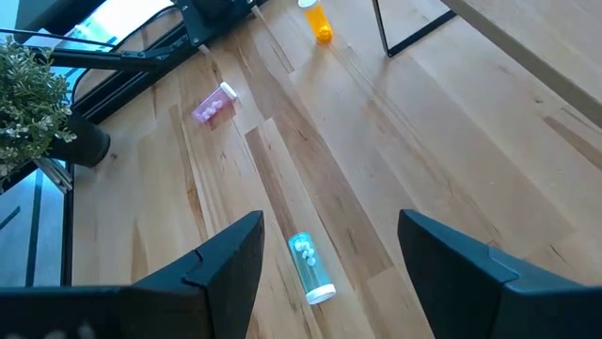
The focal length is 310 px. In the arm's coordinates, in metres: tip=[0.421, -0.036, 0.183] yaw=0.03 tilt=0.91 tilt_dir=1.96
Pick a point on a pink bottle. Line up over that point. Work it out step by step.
Pink bottle: at (222, 97)
Where the gripper would land: (408, 283)
Gap right in the picture ≈ -0.213 m
Gap up in the picture ≈ 0.254 m
Picture right, in the arm's axes = (cos(yaw), sin(yaw)) = (cos(0.03), sin(0.03)) = (1.000, 0.030)
Picture up, in the arm's axes = (-sin(yaw), cos(yaw)) = (-0.030, 1.000)
Move = gap right * picture right + gap up * picture up = -0.213 * (1.000, 0.030) + 0.254 * (-0.030, 1.000) = (-0.221, 0.248) m
Goal = tip + move = (0.421, -0.036) + (-0.221, 0.248) = (0.200, 0.212) m
Distance to move = sqrt((-0.221)^2 + 0.248^2) = 0.332 m
Lined up already (within 0.02 m)? 0.332 >= 0.02, so no
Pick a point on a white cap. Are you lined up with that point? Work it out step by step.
White cap: at (318, 295)
Where the gripper would land: (408, 283)
Gap right in the picture ≈ -0.072 m
Gap up in the picture ≈ -0.010 m
Picture right, in the arm's axes = (cos(yaw), sin(yaw)) = (cos(0.03), sin(0.03)) = (1.000, 0.030)
Picture up, in the arm's axes = (-sin(yaw), cos(yaw)) = (-0.030, 1.000)
Move = gap right * picture right + gap up * picture up = -0.072 * (1.000, 0.030) + (-0.010) * (-0.030, 1.000) = (-0.072, -0.012) m
Goal = tip + move = (0.421, -0.036) + (-0.072, -0.012) = (0.349, -0.048) m
Distance to move = sqrt((-0.072)^2 + (-0.012)^2) = 0.073 m
Lined up (within 0.02 m)? 0.073 >= 0.02, so no
